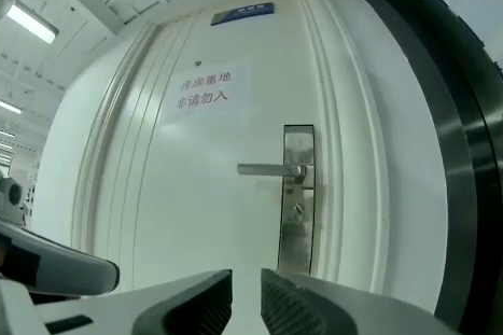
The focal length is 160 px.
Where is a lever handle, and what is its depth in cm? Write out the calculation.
Position in the image: (268, 171)
Edges: (237, 170), (302, 170)
Apparent size = 302 - 237 = 65 px
Physical size: about 12.6 cm
Distance = focal length * physical size / apparent size = 160 * 12.6 / 65 = 31.0 cm
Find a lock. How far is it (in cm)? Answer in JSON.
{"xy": [301, 210], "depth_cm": 32.6}
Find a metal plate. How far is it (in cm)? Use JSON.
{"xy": [298, 247], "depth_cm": 31.7}
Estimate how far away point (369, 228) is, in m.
0.24
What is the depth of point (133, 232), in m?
0.46
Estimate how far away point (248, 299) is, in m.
0.33
